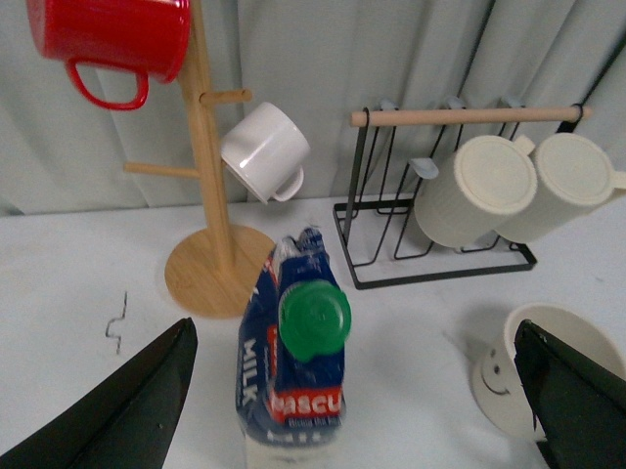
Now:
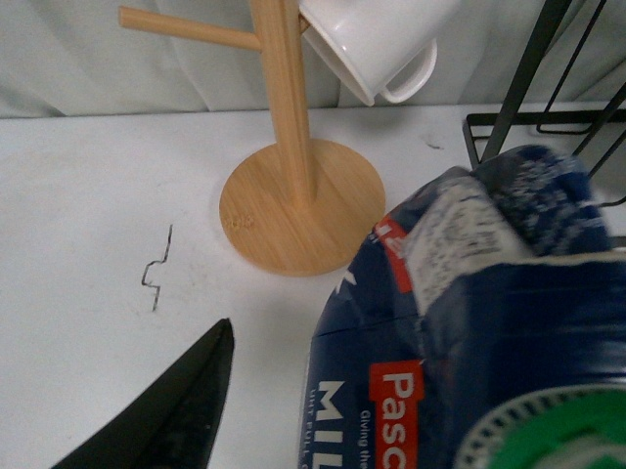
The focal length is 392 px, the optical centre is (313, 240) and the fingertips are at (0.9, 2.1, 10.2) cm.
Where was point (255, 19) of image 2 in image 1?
[197, 162]
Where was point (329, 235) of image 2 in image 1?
[245, 288]
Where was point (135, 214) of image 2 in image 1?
[95, 286]
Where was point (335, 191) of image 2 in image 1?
[248, 259]
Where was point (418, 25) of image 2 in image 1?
[288, 161]
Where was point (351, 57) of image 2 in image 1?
[251, 180]
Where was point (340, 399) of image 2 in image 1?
[255, 347]
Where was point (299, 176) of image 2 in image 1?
[223, 250]
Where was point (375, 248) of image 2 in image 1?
[266, 274]
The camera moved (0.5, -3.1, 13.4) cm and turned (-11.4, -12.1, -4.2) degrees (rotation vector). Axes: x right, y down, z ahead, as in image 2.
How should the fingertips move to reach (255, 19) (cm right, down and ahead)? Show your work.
Same point in image 1: (197, 162)
Lens distortion: small
Corrected for the turn = (197, 162) rotated by (11.4, 12.1, 4.2) degrees = (288, 75)
Shift in y = 75 - 19 = 56 px
Pixels from centre = 75 - 240 = -165 px
Depth = (focal length * move down - pixels from centre * move ahead) / shift = (392 * (-3.1) - (-165) * 13.4) / 56 = (-1215.2 - (-2211)) / 56 = 995.8 / 56 = 17.8 cm
Right of the camera = (x - centre x) * depth / focal length = (255 - 313) * 17.8 / 392 = -2.6 cm
Down from the camera = (y - centre y) * depth / focal length = (19 - 240) * 17.8 / 392 = -10.0 cm
From the fingertips = (right, down, depth) - fingertips = (-2.6, -10.0, 17.8) - (0.9, 2.1, 10.2) = (-3.5, -12.1, 7.6) cm
Between the fingers? no
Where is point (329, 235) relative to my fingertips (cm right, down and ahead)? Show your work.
Same point in image 1: (245, 288)
Lens distortion: small
Corrected for the turn = (245, 288) rotated by (11.4, 12.1, 4.2) degrees = (328, 207)
Shift in y = 207 - 235 = -28 px
Pixels from centre = 207 - 240 = -33 px
Depth = (focal length * move down - pixels from centre * move ahead) / shift = (392 * (-3.1) - (-33) * 13.4) / (-28) = (-1215.2 - (-442.2)) / (-28) = -773 / (-28) = 27.6 cm
Right of the camera = (x - centre x) * depth / focal length = (329 - 313) * 27.6 / 392 = 1.1 cm
Down from the camera = (y - centre y) * depth / focal length = (235 - 240) * 27.6 / 392 = -0.4 cm
From the fingertips = (right, down, depth) - fingertips = (1.1, -0.4, 27.6) - (0.9, 2.1, 10.2) = (0.2, -2.5, 17.4) cm
Between the fingers? no
